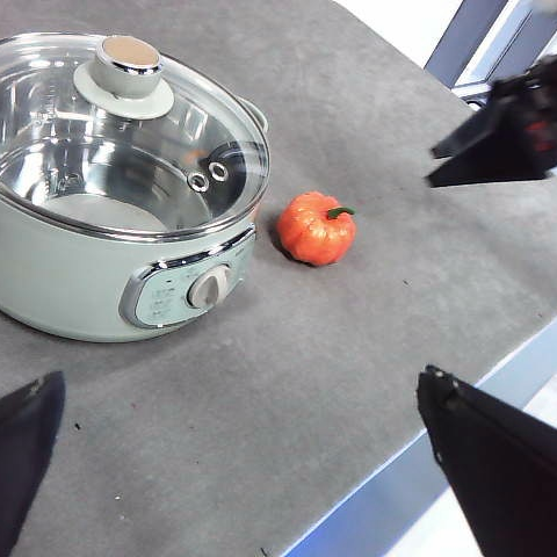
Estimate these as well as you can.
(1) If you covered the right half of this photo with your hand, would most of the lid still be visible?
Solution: yes
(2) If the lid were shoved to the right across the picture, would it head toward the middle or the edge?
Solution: the middle
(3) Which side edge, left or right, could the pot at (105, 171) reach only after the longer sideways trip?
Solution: right
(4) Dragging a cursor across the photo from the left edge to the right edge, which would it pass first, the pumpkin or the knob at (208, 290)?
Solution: the knob
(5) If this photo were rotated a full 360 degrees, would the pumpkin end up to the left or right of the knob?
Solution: right
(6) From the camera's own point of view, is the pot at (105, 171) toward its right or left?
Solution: left
